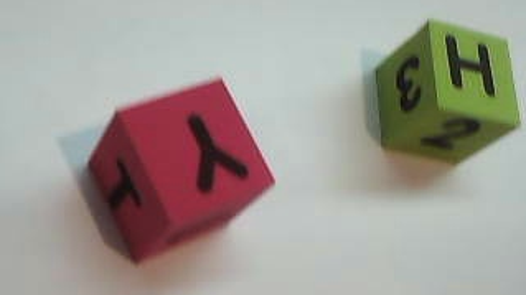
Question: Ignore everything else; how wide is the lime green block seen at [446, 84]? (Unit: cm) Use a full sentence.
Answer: The real width of the lime green block seen at [446, 84] is roughly 7.0 cm.

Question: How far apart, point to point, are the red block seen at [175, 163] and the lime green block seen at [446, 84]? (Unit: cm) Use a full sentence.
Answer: The distance of the red block seen at [175, 163] from the lime green block seen at [446, 84] is about 15.3 cm.

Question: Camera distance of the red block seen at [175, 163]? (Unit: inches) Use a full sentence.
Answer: Seen from the camera, the red block seen at [175, 163] lies at a depth of 11.2 in.

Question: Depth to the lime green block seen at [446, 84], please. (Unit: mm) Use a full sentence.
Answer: From the lens, the lime green block seen at [446, 84] is about 366 mm away.

